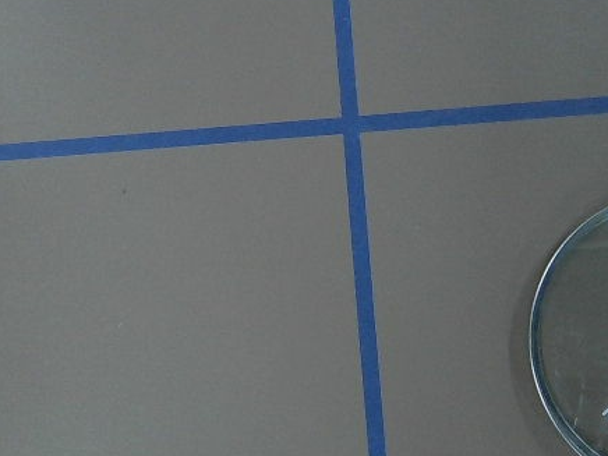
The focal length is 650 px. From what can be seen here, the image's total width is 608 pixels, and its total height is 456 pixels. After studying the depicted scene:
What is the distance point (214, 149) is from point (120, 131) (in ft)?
0.196

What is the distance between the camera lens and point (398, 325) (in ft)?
1.292

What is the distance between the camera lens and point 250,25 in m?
0.399

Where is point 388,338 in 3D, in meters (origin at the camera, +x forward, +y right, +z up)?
(0.394, 0.050, -0.066)

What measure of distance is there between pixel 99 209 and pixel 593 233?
0.978ft

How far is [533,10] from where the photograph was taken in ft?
1.312

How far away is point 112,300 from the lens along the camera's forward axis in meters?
0.393

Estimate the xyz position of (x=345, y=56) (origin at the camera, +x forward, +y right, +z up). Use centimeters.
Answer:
(39.9, 2.5, 10.6)

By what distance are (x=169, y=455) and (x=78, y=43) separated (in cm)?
26.1

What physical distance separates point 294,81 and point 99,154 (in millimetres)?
130

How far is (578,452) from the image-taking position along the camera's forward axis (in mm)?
381

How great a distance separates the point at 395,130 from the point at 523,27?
10.0 centimetres

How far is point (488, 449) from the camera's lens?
39.2 cm

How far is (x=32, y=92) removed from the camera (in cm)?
39.7

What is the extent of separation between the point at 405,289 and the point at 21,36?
0.287 meters

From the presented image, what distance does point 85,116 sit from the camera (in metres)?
0.397

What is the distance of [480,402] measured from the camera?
39.3 cm

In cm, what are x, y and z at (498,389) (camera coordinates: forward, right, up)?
(39.3, 11.5, -9.6)
